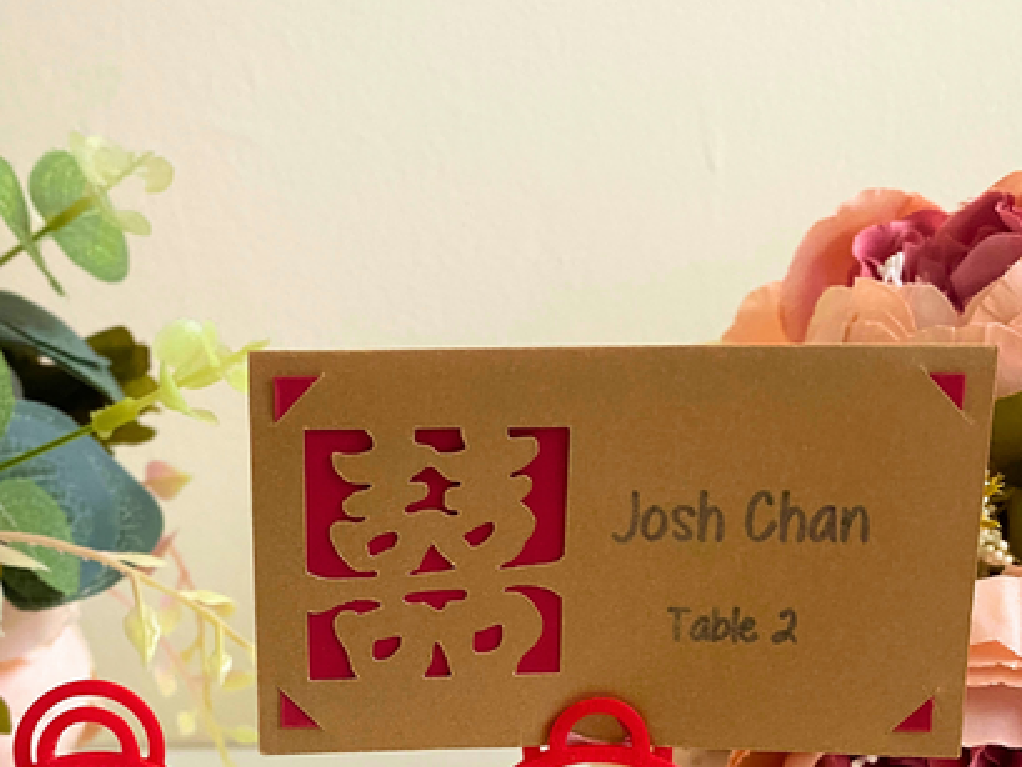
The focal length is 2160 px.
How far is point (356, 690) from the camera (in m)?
0.264
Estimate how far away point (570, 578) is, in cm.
26.1
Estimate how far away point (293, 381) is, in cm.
25.4
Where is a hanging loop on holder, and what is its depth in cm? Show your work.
Position in the image: (88, 713)
Endpoints: (18, 725), (156, 720)
Size in the image = √((156 - 18)² + (725 - 720)²) = 138 px
Actual size ≈ 1.7 cm
Depth = focal length × actual size / size in the image = 2160 × 1.7 / 138 = 26.6 cm
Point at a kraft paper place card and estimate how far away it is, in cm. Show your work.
Position in the image: (615, 545)
Endpoints: (256, 550), (975, 540)
Size in the image = √((975 - 256)² + (550 - 540)²) = 719 px
Actual size ≈ 8.6 cm
Depth = focal length × actual size / size in the image = 2160 × 8.6 / 719 = 25.8 cm
